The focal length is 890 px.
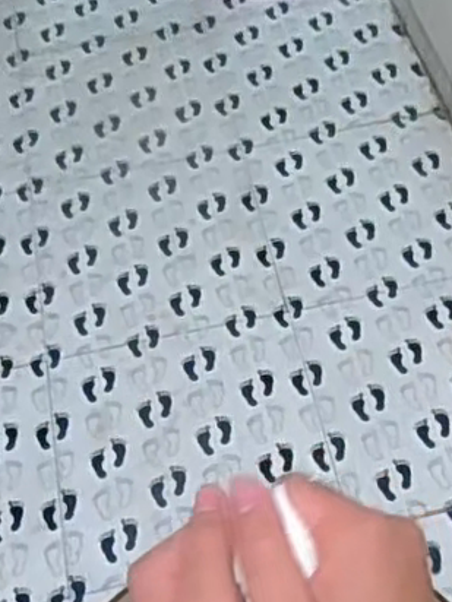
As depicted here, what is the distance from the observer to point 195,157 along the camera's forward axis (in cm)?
127.9

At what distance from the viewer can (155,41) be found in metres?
1.446

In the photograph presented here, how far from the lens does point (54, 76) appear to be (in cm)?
141.4

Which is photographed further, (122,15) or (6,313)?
(122,15)

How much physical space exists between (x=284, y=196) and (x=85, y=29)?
0.501 meters

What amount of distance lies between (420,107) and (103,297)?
1.787 ft

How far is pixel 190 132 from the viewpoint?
1.309 metres

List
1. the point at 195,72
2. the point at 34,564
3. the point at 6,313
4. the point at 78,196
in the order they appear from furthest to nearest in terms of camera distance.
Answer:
1. the point at 195,72
2. the point at 78,196
3. the point at 6,313
4. the point at 34,564

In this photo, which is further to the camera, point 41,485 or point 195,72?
point 195,72

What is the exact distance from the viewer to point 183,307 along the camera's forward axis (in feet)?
3.662

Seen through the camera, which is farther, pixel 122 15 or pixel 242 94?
pixel 122 15

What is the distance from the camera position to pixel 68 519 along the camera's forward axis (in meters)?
0.957

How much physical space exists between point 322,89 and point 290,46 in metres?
0.110

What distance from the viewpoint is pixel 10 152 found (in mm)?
1321

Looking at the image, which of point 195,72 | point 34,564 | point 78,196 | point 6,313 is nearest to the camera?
point 34,564

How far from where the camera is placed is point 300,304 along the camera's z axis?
1.102 meters

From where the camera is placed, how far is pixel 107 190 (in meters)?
1.258

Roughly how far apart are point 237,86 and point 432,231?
39.3cm

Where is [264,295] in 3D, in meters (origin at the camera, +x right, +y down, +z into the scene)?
(0.048, -0.006, 1.118)

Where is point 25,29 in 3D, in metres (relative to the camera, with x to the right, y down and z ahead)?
(-0.326, -0.441, 1.503)

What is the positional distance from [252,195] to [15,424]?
447 millimetres

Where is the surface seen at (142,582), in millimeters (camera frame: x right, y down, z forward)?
(-35, 117, 363)

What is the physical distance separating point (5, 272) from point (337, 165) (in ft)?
1.555
